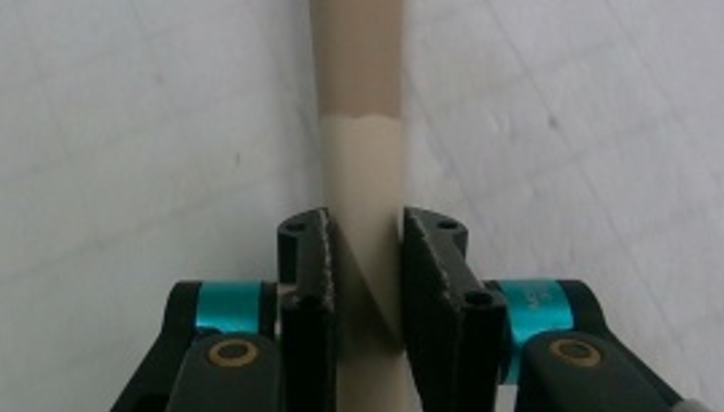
From the camera, how far is point [421, 65]?
A. 34.7 centimetres B. 7.7 centimetres C. 21.0 centimetres D. 12.7 centimetres
Answer: D. 12.7 centimetres
Check whether point [178, 381] lies at a greater depth than point [22, 87].
A. No B. Yes
Answer: A. No
Estimate the distance from the camera to point [243, 144].
A. 2.6 centimetres B. 7.1 centimetres C. 11.9 centimetres D. 4.3 centimetres
Answer: C. 11.9 centimetres
